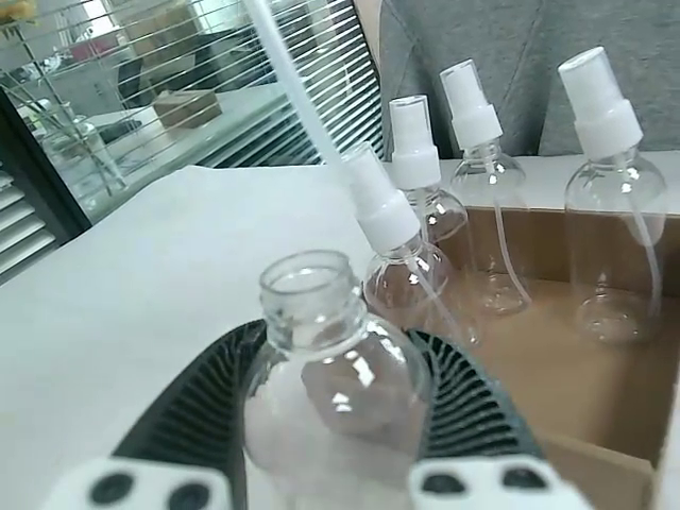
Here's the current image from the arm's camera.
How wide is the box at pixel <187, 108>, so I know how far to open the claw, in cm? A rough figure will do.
Roughly 7 cm
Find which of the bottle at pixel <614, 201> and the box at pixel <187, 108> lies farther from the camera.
The box
